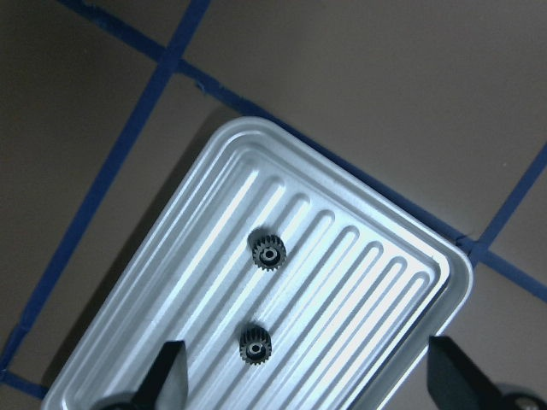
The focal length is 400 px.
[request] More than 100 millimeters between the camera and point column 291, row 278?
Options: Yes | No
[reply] Yes
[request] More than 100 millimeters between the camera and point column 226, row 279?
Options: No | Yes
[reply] Yes
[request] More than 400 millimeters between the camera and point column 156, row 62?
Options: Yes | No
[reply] No
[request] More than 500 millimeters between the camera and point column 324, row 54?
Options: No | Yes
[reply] No
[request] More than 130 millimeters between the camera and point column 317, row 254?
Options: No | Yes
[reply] Yes
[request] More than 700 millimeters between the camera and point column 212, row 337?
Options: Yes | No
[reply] No
